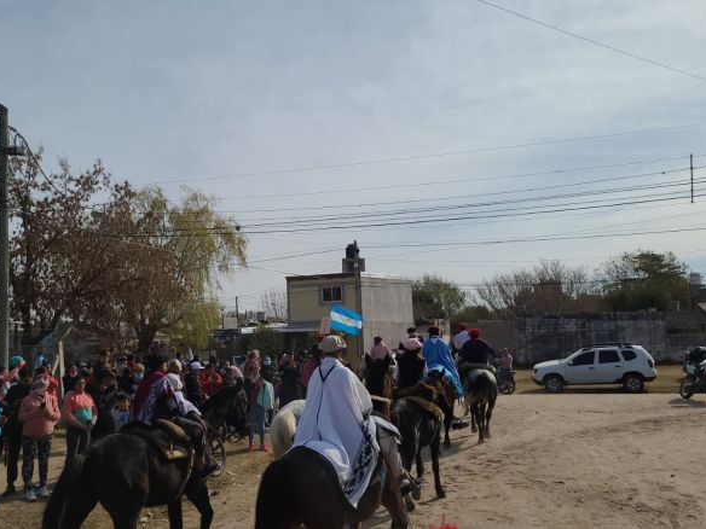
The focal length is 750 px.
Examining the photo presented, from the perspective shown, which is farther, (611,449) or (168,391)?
(611,449)

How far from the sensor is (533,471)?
1189cm

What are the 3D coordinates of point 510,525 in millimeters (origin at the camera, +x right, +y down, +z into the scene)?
(1942, 3227, 9275)

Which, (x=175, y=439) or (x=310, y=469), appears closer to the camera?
(x=310, y=469)

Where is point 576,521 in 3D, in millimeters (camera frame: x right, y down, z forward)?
(2769, 3194, 9379)

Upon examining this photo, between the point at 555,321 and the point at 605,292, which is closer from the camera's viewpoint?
the point at 555,321

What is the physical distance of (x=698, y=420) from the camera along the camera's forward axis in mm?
16664

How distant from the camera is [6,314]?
16.6m

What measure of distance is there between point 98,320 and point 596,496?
21085mm

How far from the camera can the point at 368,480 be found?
6.96 m

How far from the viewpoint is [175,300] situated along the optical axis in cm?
3054

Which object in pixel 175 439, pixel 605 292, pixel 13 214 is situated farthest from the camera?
pixel 605 292

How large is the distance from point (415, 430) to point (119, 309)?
2038 cm

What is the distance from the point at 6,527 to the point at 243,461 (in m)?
5.33

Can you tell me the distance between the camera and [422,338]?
15.8 meters

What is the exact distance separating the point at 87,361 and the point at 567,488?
63.4 feet

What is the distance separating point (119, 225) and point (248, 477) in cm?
1707

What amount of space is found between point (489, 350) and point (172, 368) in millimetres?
6859

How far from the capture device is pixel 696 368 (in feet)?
72.0

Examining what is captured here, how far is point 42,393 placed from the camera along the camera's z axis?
11960 mm

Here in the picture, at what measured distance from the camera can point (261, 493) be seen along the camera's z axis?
6175 millimetres

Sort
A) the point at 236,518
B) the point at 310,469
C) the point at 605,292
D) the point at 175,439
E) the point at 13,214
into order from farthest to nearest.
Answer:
the point at 605,292 > the point at 13,214 > the point at 236,518 > the point at 175,439 > the point at 310,469

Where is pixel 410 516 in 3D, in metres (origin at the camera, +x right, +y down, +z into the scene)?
(0.75, 3.32, 9.87)
